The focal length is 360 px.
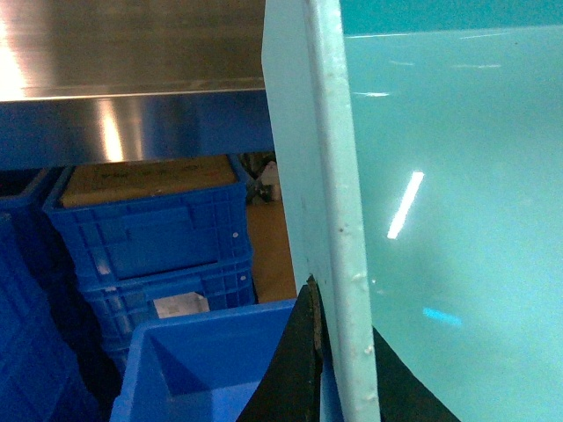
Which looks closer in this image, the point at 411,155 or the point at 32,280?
the point at 411,155

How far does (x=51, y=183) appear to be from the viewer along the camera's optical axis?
2.068ft

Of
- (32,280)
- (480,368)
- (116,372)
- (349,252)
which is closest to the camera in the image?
(349,252)

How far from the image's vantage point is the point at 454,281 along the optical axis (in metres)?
0.16

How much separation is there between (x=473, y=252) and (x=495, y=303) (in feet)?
0.08

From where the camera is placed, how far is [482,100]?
0.17 meters

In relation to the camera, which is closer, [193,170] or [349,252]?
[349,252]

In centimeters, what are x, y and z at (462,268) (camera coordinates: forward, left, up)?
(15.9, -7.7, -2.1)

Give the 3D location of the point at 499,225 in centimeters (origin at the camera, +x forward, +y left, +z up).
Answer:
(16.4, -9.7, -0.2)

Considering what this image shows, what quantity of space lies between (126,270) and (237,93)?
0.39 metres

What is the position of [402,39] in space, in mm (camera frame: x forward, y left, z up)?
(160, -51, 82)

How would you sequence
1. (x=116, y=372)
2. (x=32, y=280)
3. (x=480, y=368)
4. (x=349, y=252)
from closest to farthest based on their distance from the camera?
(x=349, y=252) → (x=480, y=368) → (x=32, y=280) → (x=116, y=372)

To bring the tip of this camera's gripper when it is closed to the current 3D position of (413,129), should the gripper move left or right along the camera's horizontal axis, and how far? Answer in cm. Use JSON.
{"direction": "right", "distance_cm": 4.8}

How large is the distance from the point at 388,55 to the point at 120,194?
531 millimetres

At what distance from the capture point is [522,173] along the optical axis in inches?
6.69

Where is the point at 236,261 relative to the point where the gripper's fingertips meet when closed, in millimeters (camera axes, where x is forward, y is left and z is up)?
(577, 108, -55)

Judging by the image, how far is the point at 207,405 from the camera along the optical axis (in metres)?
0.58

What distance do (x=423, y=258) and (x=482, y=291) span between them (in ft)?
0.10

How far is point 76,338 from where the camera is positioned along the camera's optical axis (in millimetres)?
696

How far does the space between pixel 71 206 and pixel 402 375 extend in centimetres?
60.9

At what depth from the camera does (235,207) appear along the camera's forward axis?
62.8cm

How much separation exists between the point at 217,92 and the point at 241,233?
313mm

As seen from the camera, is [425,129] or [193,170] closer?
[425,129]

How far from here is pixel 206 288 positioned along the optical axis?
68.6 centimetres

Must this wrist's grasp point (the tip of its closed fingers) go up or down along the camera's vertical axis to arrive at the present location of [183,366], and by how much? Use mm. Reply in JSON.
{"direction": "down", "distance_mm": 208}

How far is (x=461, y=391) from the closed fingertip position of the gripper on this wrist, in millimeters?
99

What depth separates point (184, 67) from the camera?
0.43 meters
